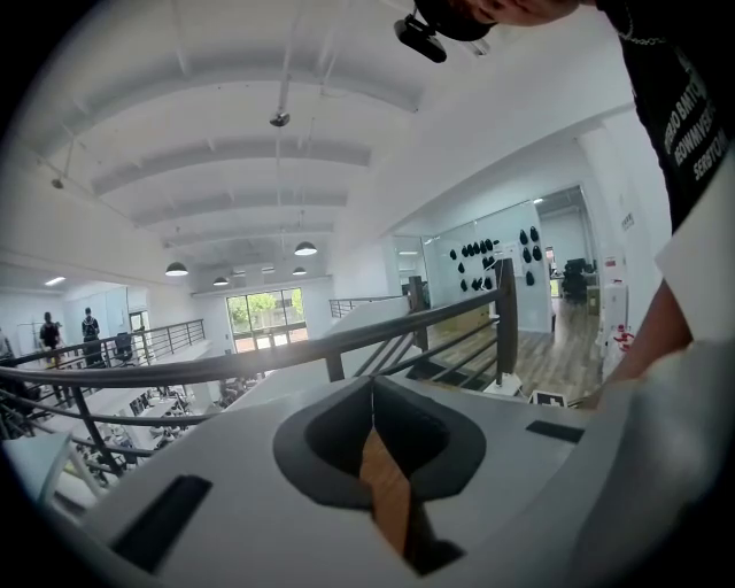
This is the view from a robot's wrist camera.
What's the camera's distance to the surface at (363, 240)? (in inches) 144.4
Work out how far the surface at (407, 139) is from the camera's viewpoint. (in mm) 1916
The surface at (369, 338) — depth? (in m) 0.686
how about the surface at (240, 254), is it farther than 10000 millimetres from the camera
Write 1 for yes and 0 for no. 0
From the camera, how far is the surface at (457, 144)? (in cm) 136.1
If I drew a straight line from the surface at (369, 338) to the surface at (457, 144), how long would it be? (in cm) 208.4
